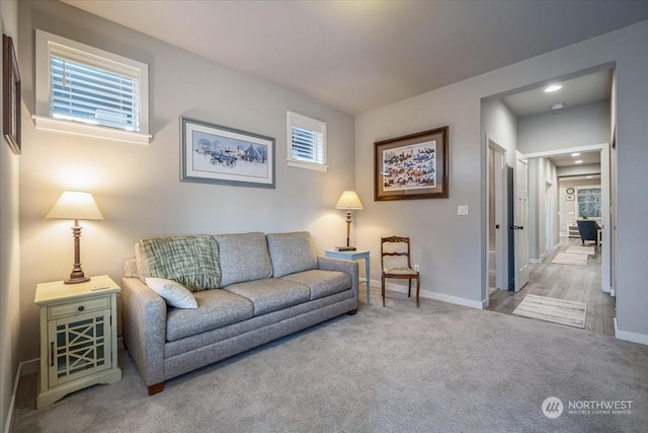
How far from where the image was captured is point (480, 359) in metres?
2.16

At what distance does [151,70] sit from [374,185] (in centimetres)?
309

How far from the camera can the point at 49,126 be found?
2.05 metres

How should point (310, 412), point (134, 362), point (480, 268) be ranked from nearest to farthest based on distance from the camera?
point (310, 412) < point (134, 362) < point (480, 268)

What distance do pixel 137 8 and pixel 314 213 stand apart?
2720 mm

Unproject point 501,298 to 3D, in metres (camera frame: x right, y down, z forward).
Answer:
(2.36, 1.09, 3.75)

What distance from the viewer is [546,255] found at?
7.41m

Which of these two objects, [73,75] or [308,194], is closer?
[73,75]

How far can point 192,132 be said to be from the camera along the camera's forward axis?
2779 mm

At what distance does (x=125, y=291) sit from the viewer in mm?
2166

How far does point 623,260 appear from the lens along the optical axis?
249 cm

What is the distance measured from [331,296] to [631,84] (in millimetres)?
3272

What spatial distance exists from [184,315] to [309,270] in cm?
157

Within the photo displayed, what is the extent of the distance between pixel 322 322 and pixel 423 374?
1.18 meters

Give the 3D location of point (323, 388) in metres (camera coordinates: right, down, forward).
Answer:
(0.00, 1.10, 1.79)

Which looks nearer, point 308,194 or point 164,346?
point 164,346

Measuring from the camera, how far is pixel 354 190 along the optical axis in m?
4.67

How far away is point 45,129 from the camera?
2047 mm

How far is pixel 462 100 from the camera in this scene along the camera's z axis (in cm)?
347

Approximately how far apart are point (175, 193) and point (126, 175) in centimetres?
41

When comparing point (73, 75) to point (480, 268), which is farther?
point (480, 268)

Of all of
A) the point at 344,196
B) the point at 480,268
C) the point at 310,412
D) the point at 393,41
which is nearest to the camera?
the point at 310,412

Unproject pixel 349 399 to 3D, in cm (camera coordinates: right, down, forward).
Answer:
(16, 110, 170)
